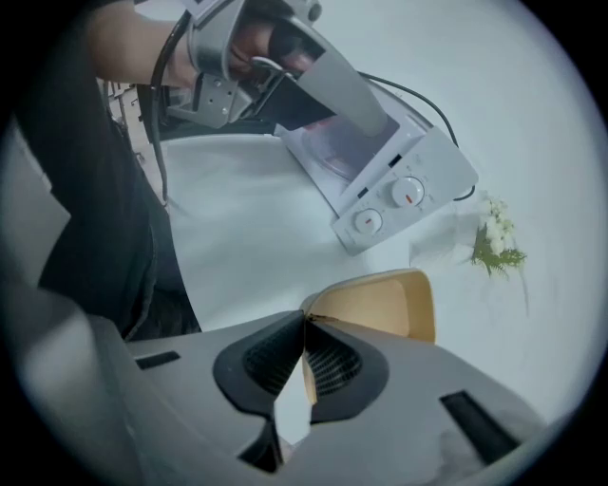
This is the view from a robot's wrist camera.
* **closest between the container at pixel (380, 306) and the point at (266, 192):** The container at pixel (380, 306).
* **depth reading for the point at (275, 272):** 232 mm.
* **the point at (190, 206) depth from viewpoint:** 215 mm.
